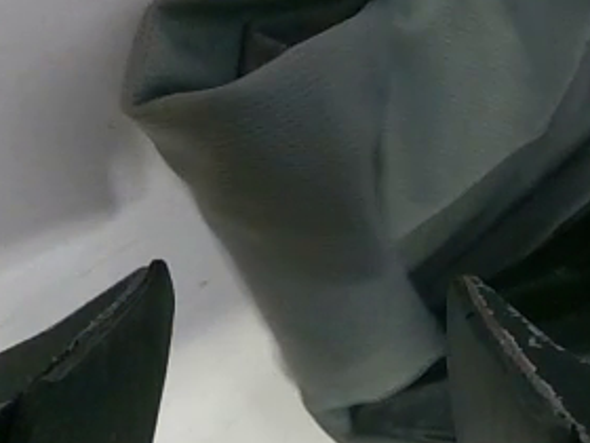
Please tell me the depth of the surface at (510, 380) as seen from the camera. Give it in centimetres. 9.6 centimetres
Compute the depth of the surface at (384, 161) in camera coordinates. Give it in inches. 7.4 inches
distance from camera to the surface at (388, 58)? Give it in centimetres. 17.4 centimetres
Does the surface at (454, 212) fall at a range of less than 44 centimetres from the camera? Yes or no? yes
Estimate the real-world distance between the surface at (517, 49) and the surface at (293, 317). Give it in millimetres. 82 millimetres
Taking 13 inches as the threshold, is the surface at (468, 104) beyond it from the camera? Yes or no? no
